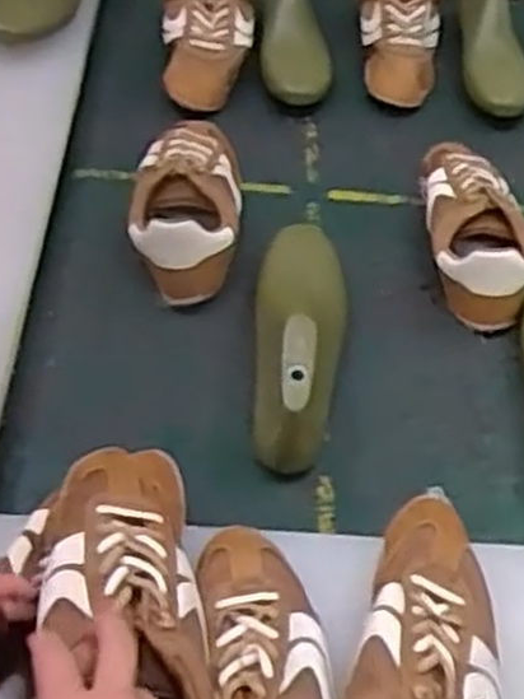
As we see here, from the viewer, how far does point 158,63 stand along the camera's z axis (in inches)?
42.24

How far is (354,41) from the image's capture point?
3.688ft

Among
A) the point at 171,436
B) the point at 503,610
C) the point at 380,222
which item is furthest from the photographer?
the point at 380,222

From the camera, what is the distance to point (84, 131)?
39.25 inches

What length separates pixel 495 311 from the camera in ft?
2.910

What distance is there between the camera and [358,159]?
1097mm

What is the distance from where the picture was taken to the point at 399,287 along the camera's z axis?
93.6 cm

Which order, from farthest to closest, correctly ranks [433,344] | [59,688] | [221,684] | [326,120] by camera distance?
1. [326,120]
2. [433,344]
3. [221,684]
4. [59,688]

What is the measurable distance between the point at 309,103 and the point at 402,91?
0.108 metres

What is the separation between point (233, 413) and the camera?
82.2 centimetres

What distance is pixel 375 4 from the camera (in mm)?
1112

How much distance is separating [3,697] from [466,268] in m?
0.517

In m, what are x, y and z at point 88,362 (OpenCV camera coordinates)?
(-0.154, 0.011, 0.857)

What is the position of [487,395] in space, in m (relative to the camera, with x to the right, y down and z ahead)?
(0.201, 0.040, 0.856)

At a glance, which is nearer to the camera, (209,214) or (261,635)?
(261,635)

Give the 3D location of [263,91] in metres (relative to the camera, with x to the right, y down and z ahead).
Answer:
(0.002, -0.293, 1.075)

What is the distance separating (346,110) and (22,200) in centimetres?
39.7

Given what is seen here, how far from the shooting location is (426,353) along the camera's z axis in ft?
2.909

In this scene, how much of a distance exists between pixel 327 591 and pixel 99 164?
50.6cm

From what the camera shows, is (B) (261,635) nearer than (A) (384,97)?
Yes

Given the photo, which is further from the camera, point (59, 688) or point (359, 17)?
point (359, 17)

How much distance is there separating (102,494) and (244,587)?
115mm

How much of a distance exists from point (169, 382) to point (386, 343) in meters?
0.205
